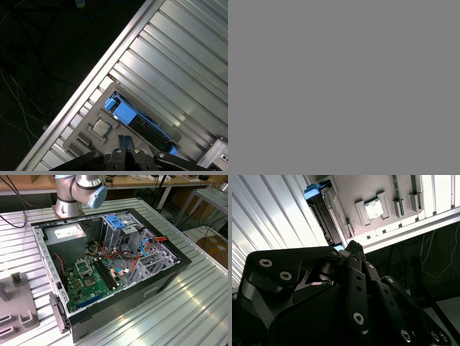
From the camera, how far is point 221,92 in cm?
34.1

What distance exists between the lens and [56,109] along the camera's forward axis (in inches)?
47.13

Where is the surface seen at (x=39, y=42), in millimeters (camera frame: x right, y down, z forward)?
(-623, -379, 1172)

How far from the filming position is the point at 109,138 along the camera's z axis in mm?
342

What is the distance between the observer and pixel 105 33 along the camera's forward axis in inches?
46.02

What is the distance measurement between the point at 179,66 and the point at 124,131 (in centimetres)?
20.8

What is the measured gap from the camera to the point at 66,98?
1191mm

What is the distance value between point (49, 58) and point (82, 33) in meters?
0.350

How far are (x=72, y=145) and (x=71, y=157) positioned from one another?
26mm

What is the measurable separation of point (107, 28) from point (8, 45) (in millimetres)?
844

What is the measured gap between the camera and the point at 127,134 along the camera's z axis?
1.120 feet

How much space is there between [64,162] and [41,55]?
3.474ft

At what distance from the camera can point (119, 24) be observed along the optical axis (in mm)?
1167

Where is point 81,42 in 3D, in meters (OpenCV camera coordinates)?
(-0.272, -0.370, 1.172)

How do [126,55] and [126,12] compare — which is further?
[126,12]

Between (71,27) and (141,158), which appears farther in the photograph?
(71,27)

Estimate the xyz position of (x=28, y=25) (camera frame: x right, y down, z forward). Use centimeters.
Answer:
(-71.3, -51.8, 116.5)

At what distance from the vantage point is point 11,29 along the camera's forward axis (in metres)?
1.170

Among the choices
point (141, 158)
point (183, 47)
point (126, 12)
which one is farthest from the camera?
point (126, 12)

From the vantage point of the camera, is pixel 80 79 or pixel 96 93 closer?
pixel 96 93

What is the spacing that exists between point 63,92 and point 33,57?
0.391 meters

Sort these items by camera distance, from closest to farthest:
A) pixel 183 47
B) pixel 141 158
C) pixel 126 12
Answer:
pixel 141 158 → pixel 183 47 → pixel 126 12

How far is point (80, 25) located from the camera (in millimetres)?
1167
